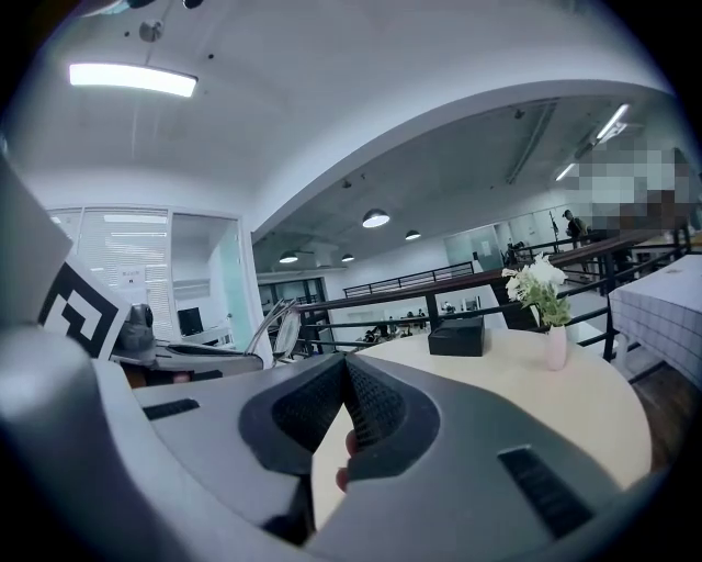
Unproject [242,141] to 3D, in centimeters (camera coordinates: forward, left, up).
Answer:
(172.1, 149.5, 191.7)

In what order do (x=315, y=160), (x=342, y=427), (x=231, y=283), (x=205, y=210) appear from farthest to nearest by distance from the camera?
1. (x=231, y=283)
2. (x=205, y=210)
3. (x=315, y=160)
4. (x=342, y=427)

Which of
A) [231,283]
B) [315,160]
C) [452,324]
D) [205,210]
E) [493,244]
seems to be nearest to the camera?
[452,324]

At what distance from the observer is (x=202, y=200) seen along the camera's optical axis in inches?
62.86

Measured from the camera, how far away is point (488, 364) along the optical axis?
38.6 cm

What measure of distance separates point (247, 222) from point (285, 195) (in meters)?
0.820

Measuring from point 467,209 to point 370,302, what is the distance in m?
5.003

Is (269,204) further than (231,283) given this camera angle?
No

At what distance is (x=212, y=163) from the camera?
169.0cm

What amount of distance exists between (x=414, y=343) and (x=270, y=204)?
1.992 m

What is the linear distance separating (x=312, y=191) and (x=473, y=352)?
66.46 inches

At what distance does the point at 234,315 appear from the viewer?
210.9 centimetres

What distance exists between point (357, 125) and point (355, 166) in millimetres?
342

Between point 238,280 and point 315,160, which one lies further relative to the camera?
point 238,280

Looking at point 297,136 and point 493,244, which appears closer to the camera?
point 297,136

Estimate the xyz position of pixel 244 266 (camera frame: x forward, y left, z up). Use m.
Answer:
(1.869, 1.300, 0.124)

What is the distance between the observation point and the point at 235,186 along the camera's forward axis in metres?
1.920

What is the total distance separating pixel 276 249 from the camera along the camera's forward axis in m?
4.601

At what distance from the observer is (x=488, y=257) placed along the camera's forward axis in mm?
4181

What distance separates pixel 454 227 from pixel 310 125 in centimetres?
474.8

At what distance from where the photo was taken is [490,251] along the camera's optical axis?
4.136 metres

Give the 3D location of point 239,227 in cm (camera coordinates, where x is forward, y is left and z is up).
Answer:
(189.6, 141.8, 63.1)

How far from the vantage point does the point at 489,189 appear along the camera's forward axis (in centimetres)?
365.1
